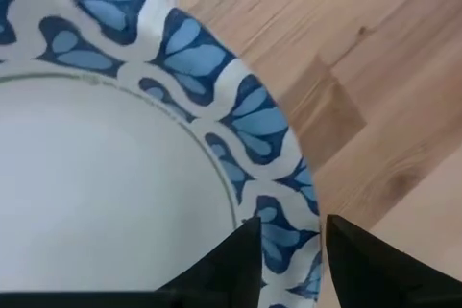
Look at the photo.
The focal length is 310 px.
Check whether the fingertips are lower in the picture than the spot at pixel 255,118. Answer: yes
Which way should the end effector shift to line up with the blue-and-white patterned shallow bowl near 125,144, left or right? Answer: left
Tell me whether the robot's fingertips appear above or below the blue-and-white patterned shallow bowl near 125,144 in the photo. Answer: below
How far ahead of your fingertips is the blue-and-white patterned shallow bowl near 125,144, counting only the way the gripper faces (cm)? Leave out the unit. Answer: 2.7
